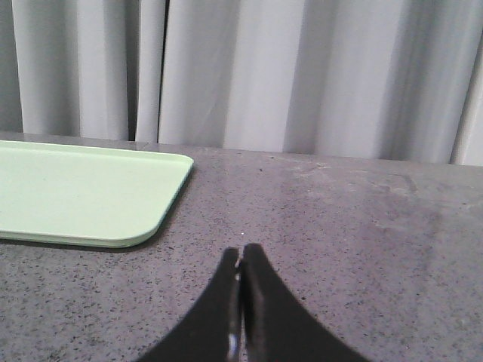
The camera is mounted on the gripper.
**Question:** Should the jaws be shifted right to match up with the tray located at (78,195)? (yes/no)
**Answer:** No

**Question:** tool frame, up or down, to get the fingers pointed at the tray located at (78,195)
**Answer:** down

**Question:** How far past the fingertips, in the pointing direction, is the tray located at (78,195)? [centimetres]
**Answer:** 28.9

